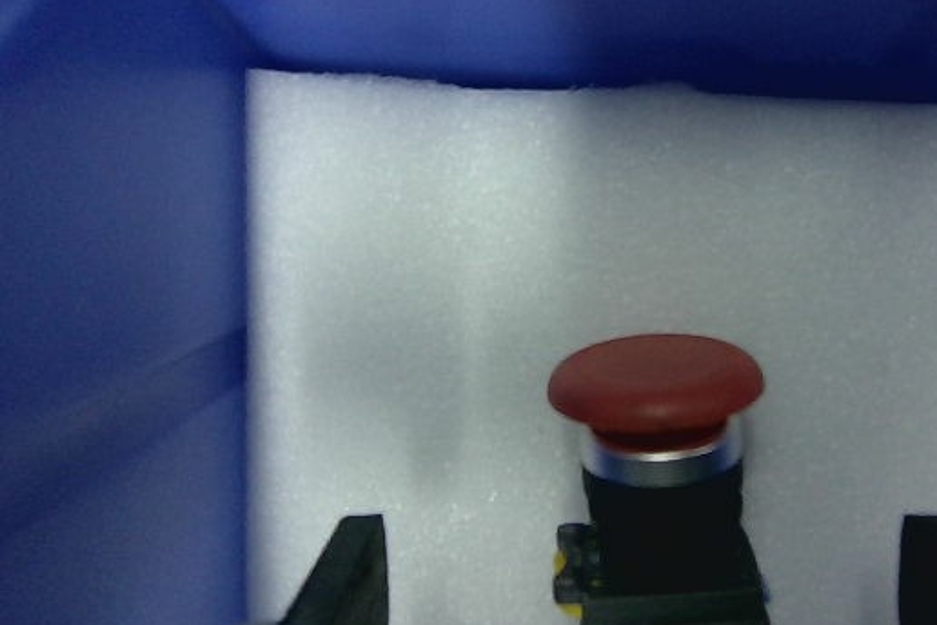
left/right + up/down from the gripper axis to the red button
Right: 0.0 cm, then up: 3.2 cm
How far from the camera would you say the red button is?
About 14.2 cm
